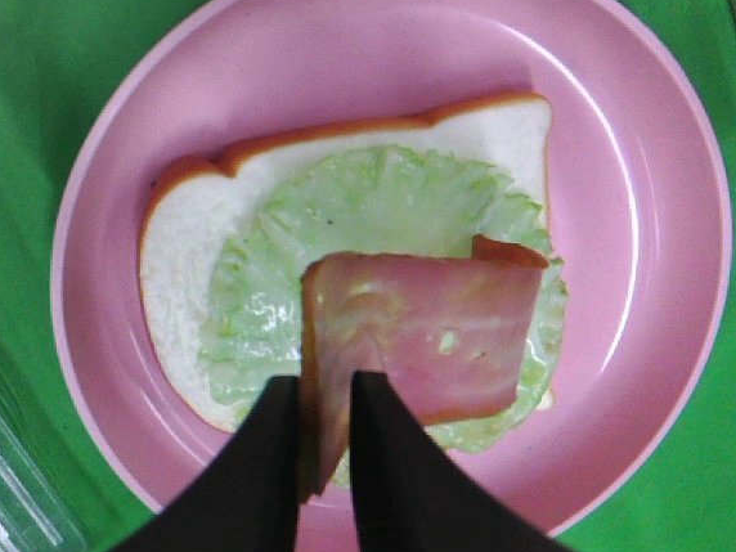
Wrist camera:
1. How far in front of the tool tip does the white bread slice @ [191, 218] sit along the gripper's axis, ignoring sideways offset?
About 78 mm
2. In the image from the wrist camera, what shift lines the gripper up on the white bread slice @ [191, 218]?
38 mm left, 15 mm up
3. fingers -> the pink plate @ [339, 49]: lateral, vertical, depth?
6 mm right, 62 mm up, 99 mm forward
